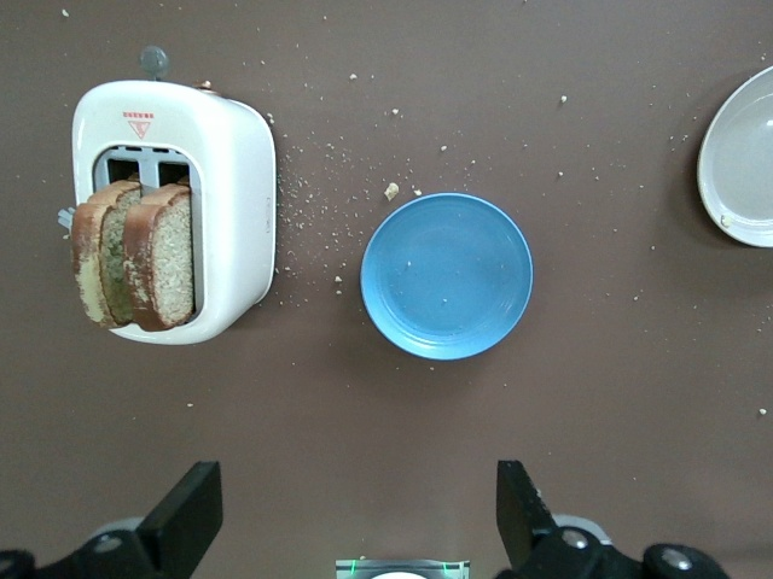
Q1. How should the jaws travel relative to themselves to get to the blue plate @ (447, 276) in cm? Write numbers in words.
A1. Eight centimetres to the right, five centimetres up and forty centimetres forward

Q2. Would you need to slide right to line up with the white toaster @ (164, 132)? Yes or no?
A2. No

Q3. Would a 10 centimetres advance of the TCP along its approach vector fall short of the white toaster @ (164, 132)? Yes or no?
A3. Yes

